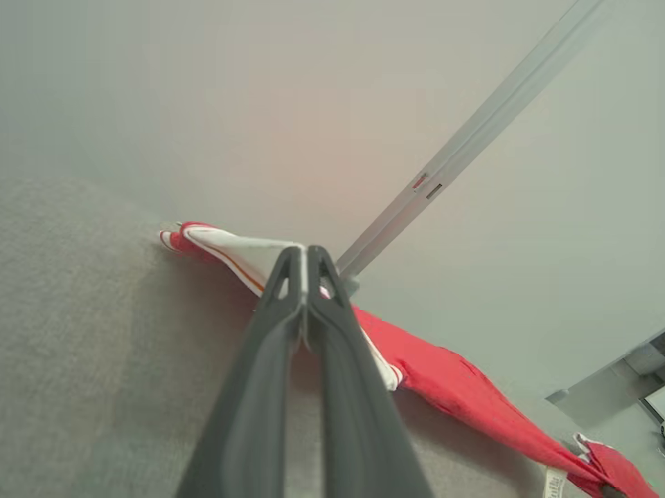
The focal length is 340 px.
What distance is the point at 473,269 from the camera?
80.6cm

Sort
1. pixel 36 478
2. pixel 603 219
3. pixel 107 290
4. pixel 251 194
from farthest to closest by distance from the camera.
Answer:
pixel 603 219 → pixel 251 194 → pixel 107 290 → pixel 36 478

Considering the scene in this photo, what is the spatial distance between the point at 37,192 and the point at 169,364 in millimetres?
162

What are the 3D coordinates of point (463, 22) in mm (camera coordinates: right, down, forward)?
(188, -326, 490)

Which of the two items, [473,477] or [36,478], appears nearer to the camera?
[36,478]

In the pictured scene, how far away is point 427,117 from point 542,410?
1.578 ft

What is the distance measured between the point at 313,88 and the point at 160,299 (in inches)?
16.41

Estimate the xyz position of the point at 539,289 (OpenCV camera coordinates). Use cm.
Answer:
(50.5, 9.9, 88.4)

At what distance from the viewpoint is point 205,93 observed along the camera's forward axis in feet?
1.588

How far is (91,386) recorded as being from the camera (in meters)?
0.149

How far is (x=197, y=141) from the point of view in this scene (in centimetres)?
52.3

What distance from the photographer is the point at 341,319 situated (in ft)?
0.268

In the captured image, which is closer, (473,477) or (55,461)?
(55,461)

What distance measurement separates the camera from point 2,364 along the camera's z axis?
130 mm

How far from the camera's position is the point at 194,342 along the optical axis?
0.679ft

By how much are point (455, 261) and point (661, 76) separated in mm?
470

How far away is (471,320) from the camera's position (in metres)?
0.916

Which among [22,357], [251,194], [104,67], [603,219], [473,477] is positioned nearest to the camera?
[22,357]

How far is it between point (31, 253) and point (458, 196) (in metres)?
0.665

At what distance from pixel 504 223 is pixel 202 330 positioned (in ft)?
2.268

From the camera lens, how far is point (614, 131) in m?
0.649

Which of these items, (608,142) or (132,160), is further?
(608,142)

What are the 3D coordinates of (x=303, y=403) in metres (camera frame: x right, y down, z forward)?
(-0.020, 0.105, 0.230)
